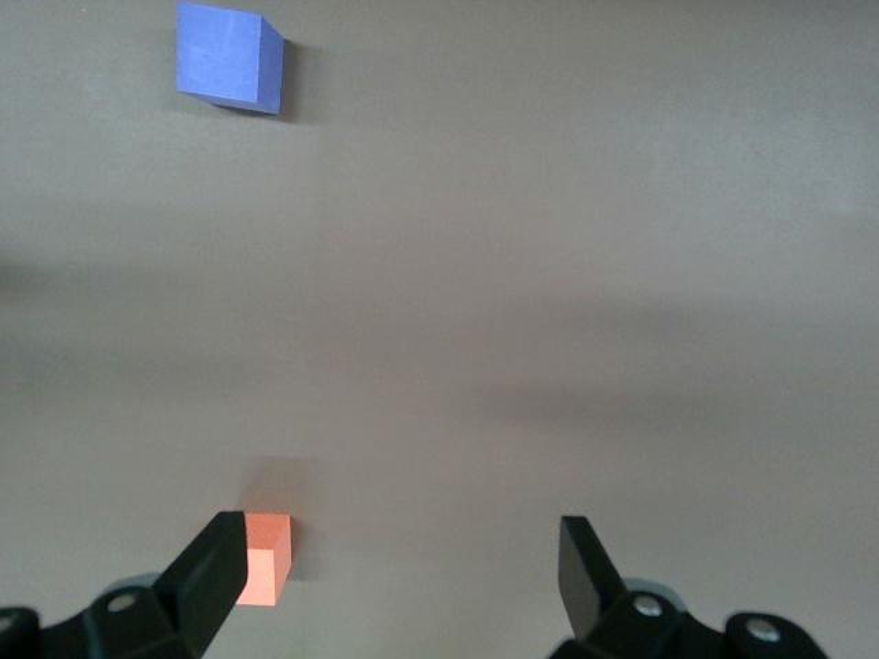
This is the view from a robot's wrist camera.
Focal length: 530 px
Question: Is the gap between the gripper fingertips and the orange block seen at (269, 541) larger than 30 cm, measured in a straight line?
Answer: yes

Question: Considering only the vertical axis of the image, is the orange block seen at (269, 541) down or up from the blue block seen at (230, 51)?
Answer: down

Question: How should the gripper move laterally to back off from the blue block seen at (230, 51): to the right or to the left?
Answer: right

